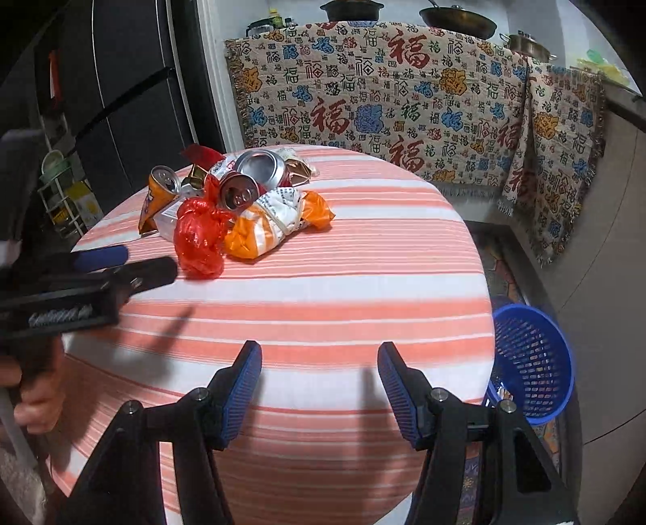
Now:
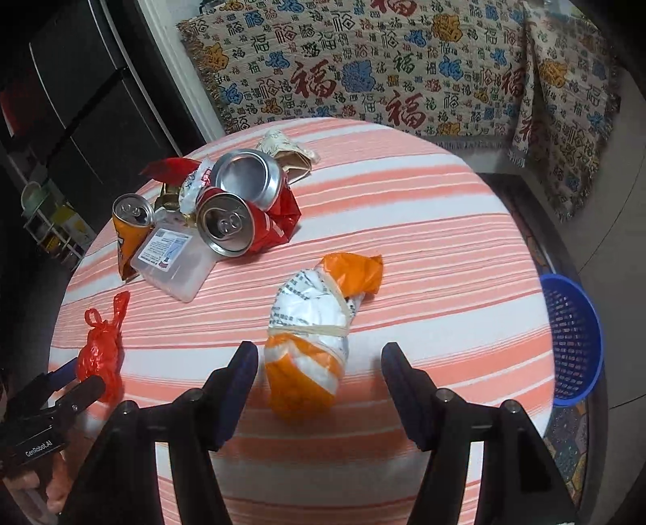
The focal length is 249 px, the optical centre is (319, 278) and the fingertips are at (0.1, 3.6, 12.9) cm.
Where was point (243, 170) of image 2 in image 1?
[258, 164]
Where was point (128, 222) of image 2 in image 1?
[161, 185]
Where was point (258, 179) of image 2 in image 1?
[268, 171]
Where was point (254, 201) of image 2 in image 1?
[263, 185]
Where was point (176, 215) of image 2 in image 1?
[198, 192]
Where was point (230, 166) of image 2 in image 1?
[249, 160]
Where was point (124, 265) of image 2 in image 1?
[145, 220]
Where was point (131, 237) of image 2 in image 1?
[160, 197]
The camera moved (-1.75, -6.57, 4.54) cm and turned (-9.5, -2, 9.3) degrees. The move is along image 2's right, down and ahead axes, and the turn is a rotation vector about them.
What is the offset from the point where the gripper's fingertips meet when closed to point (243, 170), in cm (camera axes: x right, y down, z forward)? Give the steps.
In image 1: (258, 164)
Lens distortion: too large to triangulate
Depth: about 17.2 cm
Right of the camera: about -5.9 cm
Down from the camera: about -8.3 cm
Offset = (right, down, depth) - fingertips = (-5.9, -8.3, 17.2) - (0.1, 3.6, 12.9) = (-6.0, -11.9, 4.3) cm
Between the fingers? no
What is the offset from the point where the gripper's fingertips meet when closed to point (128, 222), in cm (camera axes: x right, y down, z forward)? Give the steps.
In image 1: (161, 185)
Lens distortion: too large to triangulate
Depth: about 18.6 cm
Right of the camera: about -18.8 cm
Down from the camera: about -5.5 cm
Offset = (right, down, depth) - fingertips = (-18.8, -5.5, 18.6) - (0.1, 3.6, 12.9) = (-18.9, -9.1, 5.7) cm
Between the fingers? no
